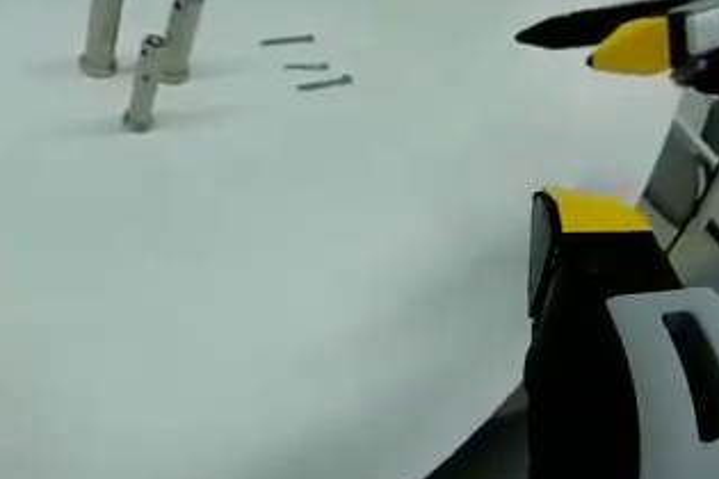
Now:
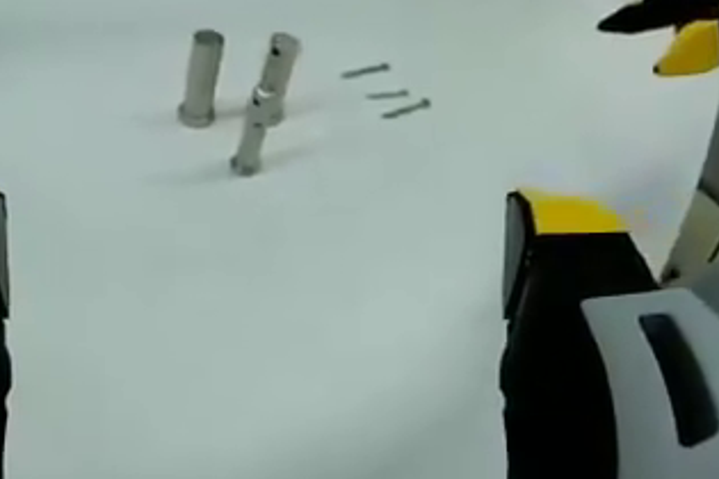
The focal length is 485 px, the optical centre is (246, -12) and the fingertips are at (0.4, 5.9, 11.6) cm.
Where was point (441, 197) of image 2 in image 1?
[348, 177]
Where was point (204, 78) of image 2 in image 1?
[105, 27]
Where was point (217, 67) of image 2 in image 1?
[118, 16]
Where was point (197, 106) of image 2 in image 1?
[98, 56]
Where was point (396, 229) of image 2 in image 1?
[292, 204]
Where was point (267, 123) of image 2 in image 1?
[159, 78]
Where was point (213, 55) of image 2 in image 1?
[114, 4]
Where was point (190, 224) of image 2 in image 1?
[71, 174]
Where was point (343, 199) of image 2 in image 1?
[238, 167]
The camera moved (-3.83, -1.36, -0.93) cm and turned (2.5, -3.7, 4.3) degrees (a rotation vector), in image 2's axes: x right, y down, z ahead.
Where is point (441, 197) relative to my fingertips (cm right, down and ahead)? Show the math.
In image 1: (348, 177)
Lens distortion: too large to triangulate
Depth ≈ 28.6 cm
Right of the camera ≈ 13.1 cm
Down from the camera ≈ 14.1 cm
Offset = (right, down, depth) - fingertips = (13.1, 14.1, 28.6) - (0.4, 5.9, 11.6) = (12.7, 8.2, 17.0) cm
Between the fingers? no
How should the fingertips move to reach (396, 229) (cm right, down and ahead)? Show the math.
In image 1: (292, 204)
Lens distortion: too large to triangulate
Depth ≈ 25.8 cm
Right of the camera ≈ 9.0 cm
Down from the camera ≈ 14.7 cm
Offset = (right, down, depth) - fingertips = (9.0, 14.7, 25.8) - (0.4, 5.9, 11.6) = (8.6, 8.8, 14.2) cm
Between the fingers? no
